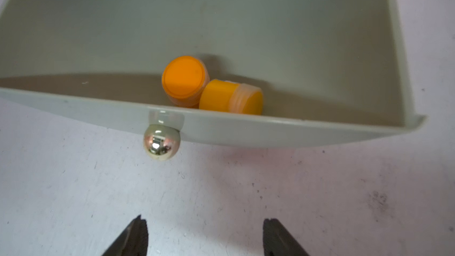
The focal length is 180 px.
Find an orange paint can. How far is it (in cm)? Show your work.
Position in the image: (185, 79)
Opposite edges: (173, 101), (195, 58)
Size in pixels = sqrt((195 - 173)**2 + (101 - 58)**2) = 48 px
Actual size ~ 3.1 cm
Distance from the camera = focal length * actual size / size in pixels = 180 * 3.1 / 48 = 11.6 cm
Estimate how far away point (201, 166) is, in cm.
16.8
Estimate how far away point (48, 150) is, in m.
0.194
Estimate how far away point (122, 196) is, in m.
0.170
